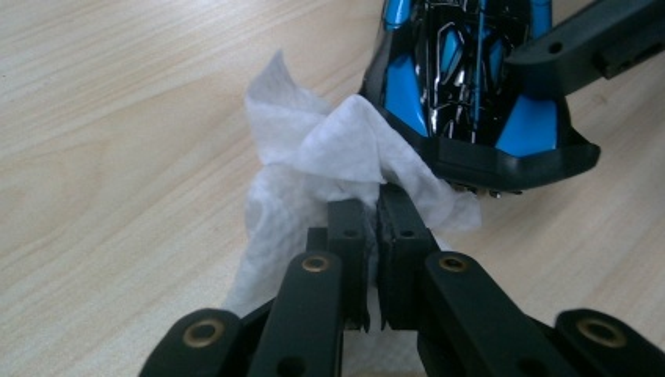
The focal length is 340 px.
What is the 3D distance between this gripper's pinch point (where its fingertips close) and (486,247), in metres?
0.044

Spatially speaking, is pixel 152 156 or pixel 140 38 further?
pixel 140 38

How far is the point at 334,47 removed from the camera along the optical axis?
149 millimetres

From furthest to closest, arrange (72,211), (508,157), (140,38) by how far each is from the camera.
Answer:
(140,38), (72,211), (508,157)

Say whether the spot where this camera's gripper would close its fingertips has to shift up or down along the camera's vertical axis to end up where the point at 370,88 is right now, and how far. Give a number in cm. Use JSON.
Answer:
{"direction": "up", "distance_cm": 3.8}

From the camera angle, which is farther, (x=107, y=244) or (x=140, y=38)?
(x=140, y=38)

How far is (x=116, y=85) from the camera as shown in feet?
0.447

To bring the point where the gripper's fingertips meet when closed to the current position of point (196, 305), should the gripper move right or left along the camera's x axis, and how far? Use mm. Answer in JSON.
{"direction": "left", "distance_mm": 51}

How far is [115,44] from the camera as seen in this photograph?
5.69 inches

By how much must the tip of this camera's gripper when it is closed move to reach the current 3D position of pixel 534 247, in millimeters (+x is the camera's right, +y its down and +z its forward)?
(59, 13, 2)

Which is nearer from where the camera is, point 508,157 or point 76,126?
point 508,157

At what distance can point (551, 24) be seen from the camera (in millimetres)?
128

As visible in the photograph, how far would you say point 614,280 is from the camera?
0.112 meters

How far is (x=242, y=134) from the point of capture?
0.129 m

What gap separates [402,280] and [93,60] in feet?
0.499

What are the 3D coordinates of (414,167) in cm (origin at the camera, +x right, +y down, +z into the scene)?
(2.0, -0.5, 8.3)

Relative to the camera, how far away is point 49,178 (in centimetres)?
11.9

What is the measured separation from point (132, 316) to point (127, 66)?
10.0 cm

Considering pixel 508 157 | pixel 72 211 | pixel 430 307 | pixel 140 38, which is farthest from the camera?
pixel 140 38

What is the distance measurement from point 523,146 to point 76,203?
14.6 cm

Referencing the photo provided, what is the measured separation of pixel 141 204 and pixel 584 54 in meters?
0.138

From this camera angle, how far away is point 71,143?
0.409 feet

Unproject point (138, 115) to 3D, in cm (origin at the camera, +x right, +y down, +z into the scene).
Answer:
(-7.5, -2.8, 13.1)

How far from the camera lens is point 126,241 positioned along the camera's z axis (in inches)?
4.38

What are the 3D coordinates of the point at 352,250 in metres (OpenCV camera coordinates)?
(0.004, 0.013, 0.072)

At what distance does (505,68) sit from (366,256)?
0.079 metres

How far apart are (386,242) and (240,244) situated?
0.187 feet
